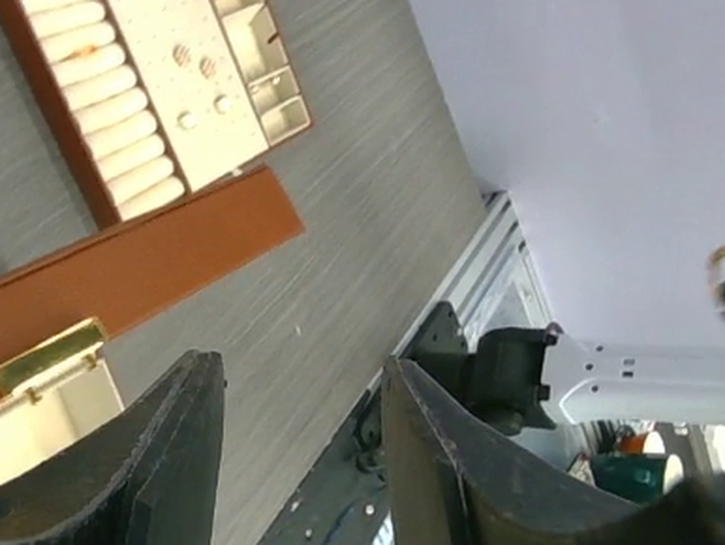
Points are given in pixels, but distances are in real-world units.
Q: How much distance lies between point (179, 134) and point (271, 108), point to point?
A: Approx. 11.4 centimeters
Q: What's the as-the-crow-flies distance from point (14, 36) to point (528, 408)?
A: Approx. 46.3 centimeters
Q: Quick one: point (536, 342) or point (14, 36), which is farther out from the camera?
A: Point (536, 342)
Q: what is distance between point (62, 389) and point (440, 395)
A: Approx. 35.5 centimeters
